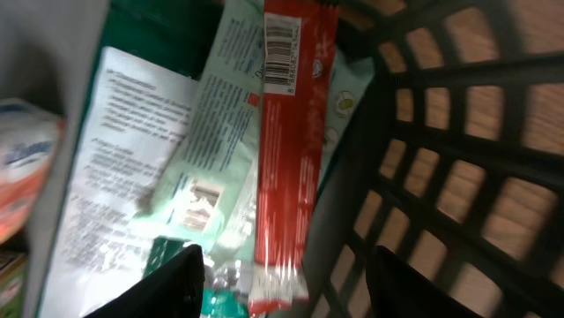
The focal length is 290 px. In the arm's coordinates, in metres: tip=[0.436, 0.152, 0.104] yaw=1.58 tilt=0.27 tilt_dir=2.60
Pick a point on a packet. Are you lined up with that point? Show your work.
Packet: pixel (30, 126)
Going straight down, the gripper lands at: (269, 212)
Error right in the image ≈ -0.104 m
Error up in the image ≈ 0.039 m
Image right, in the arm's axes = (cos(yaw), sin(yaw)) = (cos(1.58), sin(1.58)) = (-0.009, 1.000)
Image up, in the arm's axes = (-sin(yaw), cos(yaw)) = (-1.000, -0.009)
Move = error right × image right + error up × image up = -0.104 × (-0.009, 1.000) + 0.039 × (-1.000, -0.009) = (-0.038, -0.104) m
Target = tip + move = (0.436, 0.152) + (-0.038, -0.104) = (0.398, 0.048) m
Length of the move = √((-0.038)² + (-0.104)²) = 0.111 m
Lined up (within 0.02 m)? 0.111 ≥ 0.02, so no
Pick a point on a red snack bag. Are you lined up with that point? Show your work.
Red snack bag: pixel (300, 22)
Going straight down, the gripper lands at: (269, 212)
Error right in the image ≈ 0.014 m
Error up in the image ≈ 0.083 m
Image right, in the arm's axes = (cos(yaw), sin(yaw)) = (cos(1.58), sin(1.58)) = (-0.009, 1.000)
Image up, in the arm's axes = (-sin(yaw), cos(yaw)) = (-1.000, -0.009)
Move = error right × image right + error up × image up = 0.014 × (-0.009, 1.000) + 0.083 × (-1.000, -0.009) = (-0.083, 0.013) m
Target = tip + move = (0.436, 0.152) + (-0.083, 0.013) = (0.353, 0.165) m
Length of the move = √((-0.083)² + 0.013²) = 0.084 m
Lined up (within 0.02 m)? 0.084 ≥ 0.02, so no
